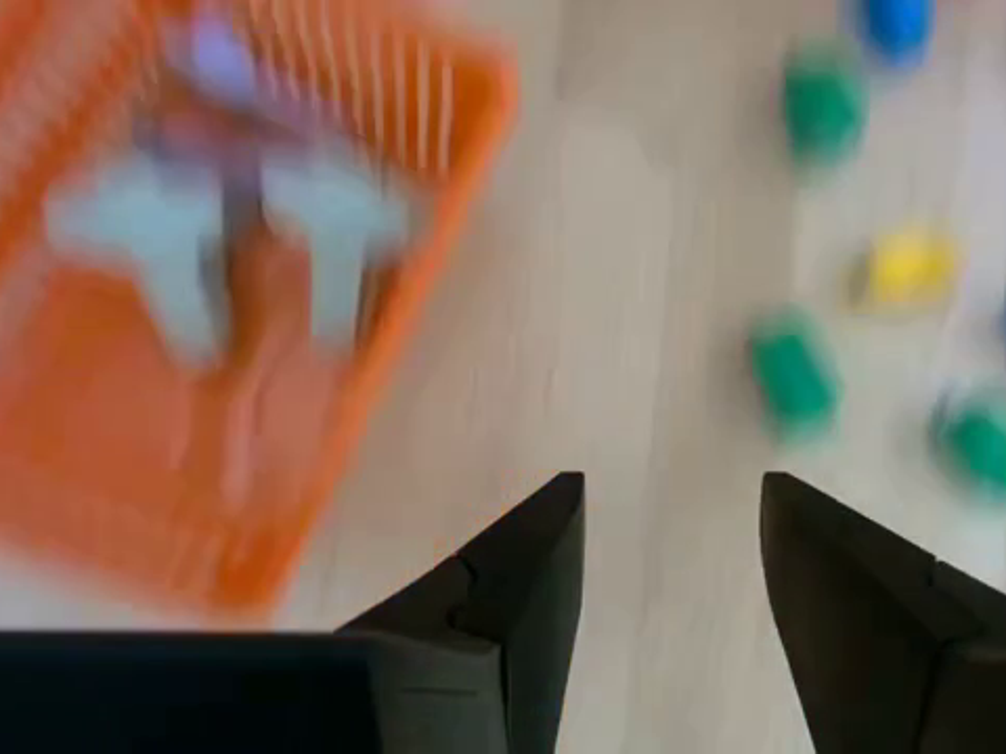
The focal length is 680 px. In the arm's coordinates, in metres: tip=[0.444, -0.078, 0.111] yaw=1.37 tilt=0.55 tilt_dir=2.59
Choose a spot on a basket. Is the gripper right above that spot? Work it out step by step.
Basket: pixel (147, 472)
Spot straight below the gripper: (566, 500)
Offset right in the image: about -0.124 m
Offset up in the image: about 0.008 m
Image right, in the arm's axes = (cos(yaw), sin(yaw)) = (cos(1.37), sin(1.37)) = (0.199, 0.980)
Image up, in the arm's axes = (-sin(yaw), cos(yaw)) = (-0.980, 0.199)
Move = offset right * image right + offset up * image up = -0.124 * (0.199, 0.980) + 0.008 * (-0.980, 0.199) = (-0.033, -0.120) m
Target = tip + move = (0.444, -0.078) + (-0.033, -0.120) = (0.411, -0.198) m
Distance to move = sqrt((-0.033)^2 + (-0.120)^2) = 0.124 m
Lined up (within 0.02 m)? 0.124 >= 0.02, so no
